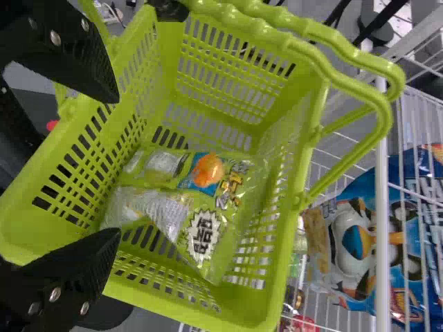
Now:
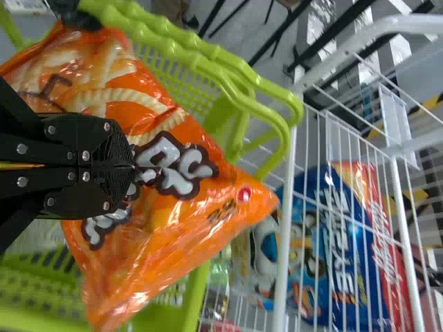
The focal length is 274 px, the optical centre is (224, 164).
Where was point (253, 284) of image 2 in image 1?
[335, 282]
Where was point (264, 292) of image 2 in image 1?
[348, 291]
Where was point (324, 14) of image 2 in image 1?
out of view
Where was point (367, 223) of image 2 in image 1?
out of view
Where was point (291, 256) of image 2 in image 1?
hidden
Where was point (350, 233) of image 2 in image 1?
out of view
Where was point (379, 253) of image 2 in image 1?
out of view
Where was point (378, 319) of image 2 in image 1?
out of view
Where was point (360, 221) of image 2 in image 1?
out of view
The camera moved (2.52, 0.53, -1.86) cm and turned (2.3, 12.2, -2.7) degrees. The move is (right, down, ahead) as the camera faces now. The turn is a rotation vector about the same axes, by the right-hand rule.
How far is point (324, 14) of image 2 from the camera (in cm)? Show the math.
In image 1: out of view, so can't triangulate
Estimated depth ~ 313.1 cm
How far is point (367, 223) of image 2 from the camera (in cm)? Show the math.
In image 1: out of view, so can't triangulate
Estimated depth ~ 44.1 cm
